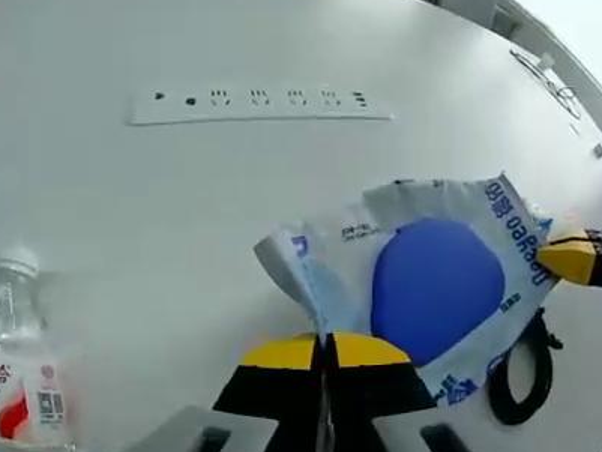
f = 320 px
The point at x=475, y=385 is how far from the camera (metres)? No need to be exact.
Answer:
Its depth is about 0.14 m.
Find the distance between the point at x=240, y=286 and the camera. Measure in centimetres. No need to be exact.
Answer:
Approximately 21 cm.
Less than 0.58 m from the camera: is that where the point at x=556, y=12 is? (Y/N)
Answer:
N
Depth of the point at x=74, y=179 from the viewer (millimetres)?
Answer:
203 mm, roughly.
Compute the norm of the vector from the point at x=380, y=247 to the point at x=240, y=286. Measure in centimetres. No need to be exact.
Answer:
Looks like 10 cm.
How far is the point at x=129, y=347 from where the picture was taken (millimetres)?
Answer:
About 167 mm.
